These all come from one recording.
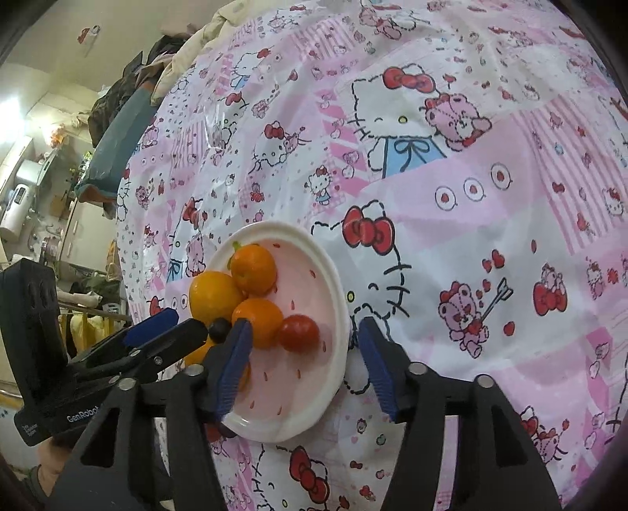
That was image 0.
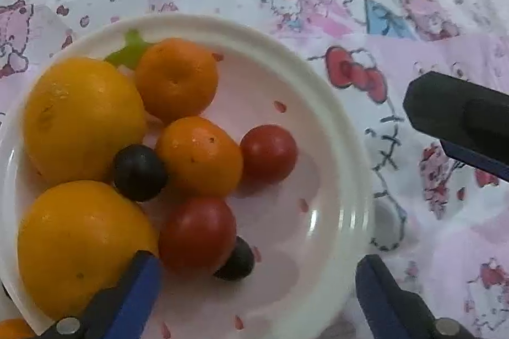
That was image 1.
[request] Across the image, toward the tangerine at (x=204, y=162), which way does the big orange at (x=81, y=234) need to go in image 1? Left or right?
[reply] Right.
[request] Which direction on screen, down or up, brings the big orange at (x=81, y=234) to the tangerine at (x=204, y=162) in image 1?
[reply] Up.
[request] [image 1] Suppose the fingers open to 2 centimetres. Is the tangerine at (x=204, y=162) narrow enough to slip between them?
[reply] No.
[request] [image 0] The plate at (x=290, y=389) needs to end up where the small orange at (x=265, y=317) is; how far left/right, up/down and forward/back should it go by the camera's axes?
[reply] Left: 2.0 centimetres; up: 6.4 centimetres; forward: 0.2 centimetres.
